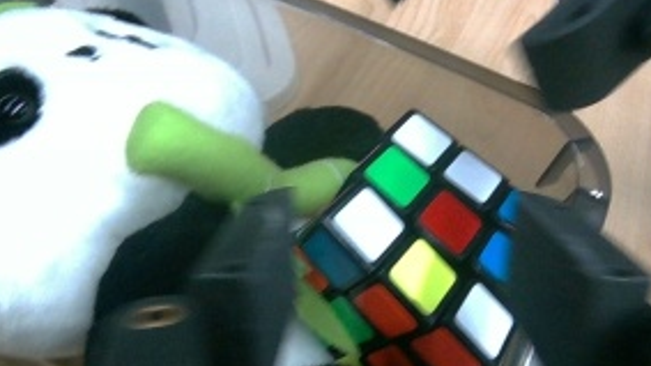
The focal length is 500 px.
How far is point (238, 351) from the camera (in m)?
0.072
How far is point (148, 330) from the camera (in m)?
0.063
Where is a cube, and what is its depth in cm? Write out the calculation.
Location: (410, 254)
Opposite edges: (341, 192), (509, 336)
Size in the image = sqrt((509 - 341)^2 + (336 - 192)^2) = 221 px
True size: about 5.2 cm
Distance from the camera = focal length * true size / size in the image = 500 * 5.2 / 221 = 11.8 cm
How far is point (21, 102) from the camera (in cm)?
14.3
